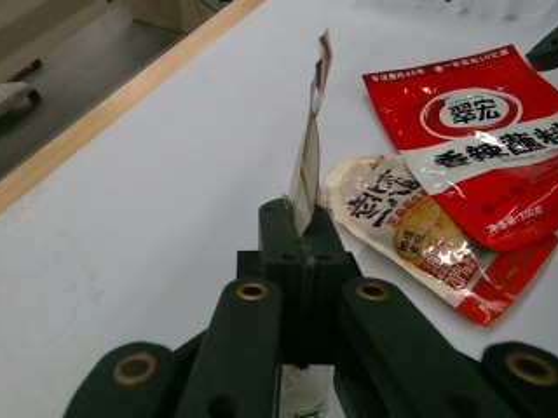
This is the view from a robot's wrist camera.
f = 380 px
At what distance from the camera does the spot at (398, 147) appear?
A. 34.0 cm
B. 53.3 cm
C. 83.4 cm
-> A.
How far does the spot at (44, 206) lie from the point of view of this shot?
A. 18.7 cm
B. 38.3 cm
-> B.
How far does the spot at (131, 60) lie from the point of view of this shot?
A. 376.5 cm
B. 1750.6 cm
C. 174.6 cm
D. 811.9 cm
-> C.
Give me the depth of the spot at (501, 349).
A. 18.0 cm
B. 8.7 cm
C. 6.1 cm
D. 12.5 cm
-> C.
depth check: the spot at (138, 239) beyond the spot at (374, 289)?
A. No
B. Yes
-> B.
